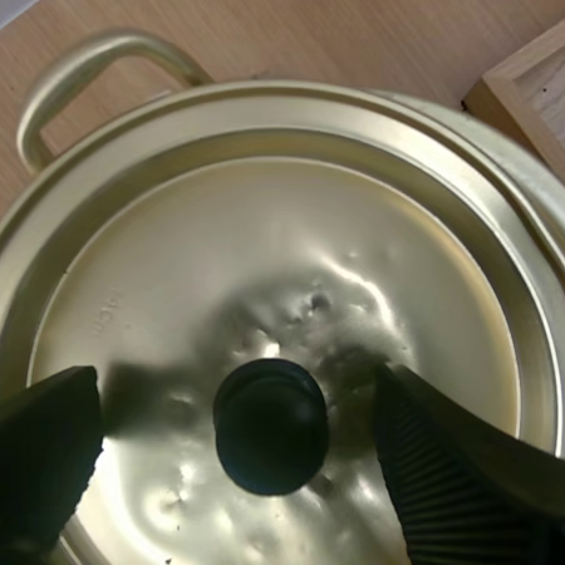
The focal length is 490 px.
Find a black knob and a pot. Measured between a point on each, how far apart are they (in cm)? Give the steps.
Black knob: at (270, 411), depth ≈ 10.1 cm
Pot: at (309, 225), depth ≈ 13.2 cm
Offset in the image plane ≈ 4.2 cm
Depth offset = 13.2 - 10.1 = 3.1 cm
Distance = √(offset in the image plane² + depth offset²) = √(4.2² + 3.1²) = 5.2 cm
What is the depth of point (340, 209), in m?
0.133
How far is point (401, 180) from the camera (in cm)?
13.3
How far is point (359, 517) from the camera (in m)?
0.124
